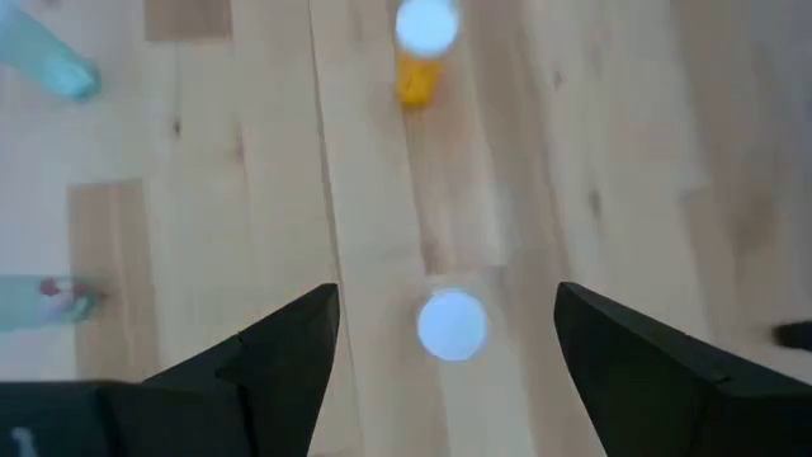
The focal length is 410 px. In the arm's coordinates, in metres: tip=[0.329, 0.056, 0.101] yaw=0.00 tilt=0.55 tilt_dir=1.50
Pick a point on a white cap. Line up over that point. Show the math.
White cap: pixel (426, 24)
Spot straight below the gripper: (435, 303)
Offset right in the image ≈ -0.003 m
Offset up in the image ≈ 0.114 m
Image right, in the arm's axes = (cos(yaw), sin(yaw)) = (cos(0.00), sin(0.00)) = (1.000, 0.000)
Image up, in the arm's axes = (-sin(yaw), cos(yaw)) = (0.000, 1.000)
Move = offset right · image right + offset up · image up = -0.003 · (1.000, 0.000) + 0.114 · (0.000, 1.000) = (-0.003, 0.114) m
New position = tip + move = (0.329, 0.056) + (-0.003, 0.114) = (0.326, 0.170) m
Length of the move = √((-0.003)² + 0.114²) = 0.114 m
Lined up before moving (within 0.02 m)? 0.114 ≥ 0.02, so no
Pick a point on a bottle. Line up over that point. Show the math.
Bottle: pixel (34, 52)
Spot straight below the gripper: (435, 303)
Offset right in the image ≈ -0.176 m
Offset up in the image ≈ 0.110 m
Image right, in the arm's axes = (cos(yaw), sin(yaw)) = (cos(0.00), sin(0.00)) = (1.000, 0.000)
Image up, in the arm's axes = (-sin(yaw), cos(yaw)) = (0.000, 1.000)
Move = offset right · image right + offset up · image up = -0.176 · (1.000, 0.000) + 0.110 · (0.000, 1.000) = (-0.176, 0.110) m
New position = tip + move = (0.329, 0.056) + (-0.176, 0.110) = (0.153, 0.166) m
Length of the move = √((-0.176)² + 0.110²) = 0.208 m
Lined up before moving (within 0.02 m)? 0.208 ≥ 0.02, so no
